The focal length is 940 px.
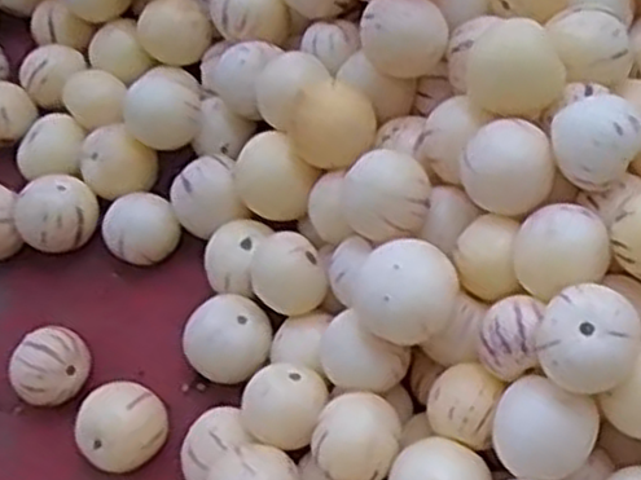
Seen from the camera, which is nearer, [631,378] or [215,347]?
[631,378]

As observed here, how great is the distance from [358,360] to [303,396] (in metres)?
0.037

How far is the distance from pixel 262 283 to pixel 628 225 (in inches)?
8.71

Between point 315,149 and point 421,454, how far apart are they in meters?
0.188

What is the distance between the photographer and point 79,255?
66.5 cm

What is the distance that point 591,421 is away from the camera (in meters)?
0.442

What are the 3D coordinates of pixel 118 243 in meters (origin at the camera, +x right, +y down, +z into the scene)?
(-0.128, 0.003, 0.618)

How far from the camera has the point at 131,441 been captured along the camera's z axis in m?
0.552

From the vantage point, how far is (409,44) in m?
0.536

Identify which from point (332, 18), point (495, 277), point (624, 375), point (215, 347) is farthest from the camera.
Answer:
point (332, 18)

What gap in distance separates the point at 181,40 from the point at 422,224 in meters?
0.242

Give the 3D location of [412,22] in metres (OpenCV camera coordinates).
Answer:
(0.051, -0.121, 0.529)

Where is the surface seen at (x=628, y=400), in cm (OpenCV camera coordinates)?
(14.7, 7.7, 43.8)

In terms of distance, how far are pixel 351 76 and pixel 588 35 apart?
0.484 ft

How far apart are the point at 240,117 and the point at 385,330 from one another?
0.205m

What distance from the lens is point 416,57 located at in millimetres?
543

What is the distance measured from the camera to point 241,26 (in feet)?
2.040

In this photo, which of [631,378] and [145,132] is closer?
[631,378]

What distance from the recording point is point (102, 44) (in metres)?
0.702

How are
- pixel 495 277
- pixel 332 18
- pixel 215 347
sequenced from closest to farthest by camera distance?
pixel 495 277 → pixel 215 347 → pixel 332 18

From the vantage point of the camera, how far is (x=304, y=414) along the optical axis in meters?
0.519

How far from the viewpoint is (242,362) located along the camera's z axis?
55.6 cm

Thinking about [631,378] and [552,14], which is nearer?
[631,378]
